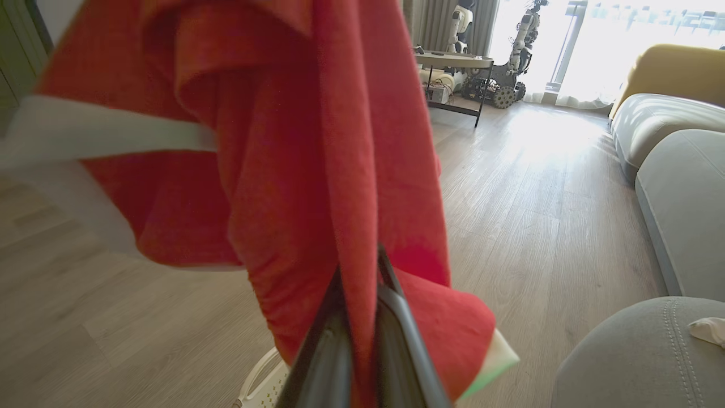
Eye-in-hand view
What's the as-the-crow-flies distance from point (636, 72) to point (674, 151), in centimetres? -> Around 155.4 cm.
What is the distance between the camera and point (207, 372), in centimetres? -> Around 57.0 cm.
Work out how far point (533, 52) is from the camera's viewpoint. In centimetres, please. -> Around 293.0 cm.
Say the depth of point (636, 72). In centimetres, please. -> Around 205.5 cm.
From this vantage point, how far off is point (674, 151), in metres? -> Around 1.045 m.
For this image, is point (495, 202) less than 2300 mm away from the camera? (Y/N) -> Y.
